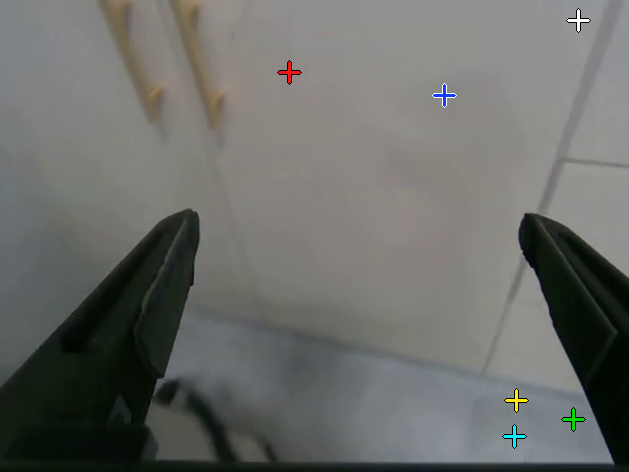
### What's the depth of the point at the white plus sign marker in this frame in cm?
Depth: 25.6 cm.

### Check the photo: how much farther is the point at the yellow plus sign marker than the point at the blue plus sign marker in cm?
34.9 cm more distance.

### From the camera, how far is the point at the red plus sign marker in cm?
Roughly 35.8 cm.

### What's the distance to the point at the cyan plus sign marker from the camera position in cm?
65.0 cm or so.

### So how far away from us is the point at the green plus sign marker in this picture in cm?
Roughly 63.8 cm.

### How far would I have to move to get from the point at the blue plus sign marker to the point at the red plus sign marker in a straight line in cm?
Best guess: 13.1 cm.

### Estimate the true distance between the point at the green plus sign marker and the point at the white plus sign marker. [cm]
roughly 61.8 cm

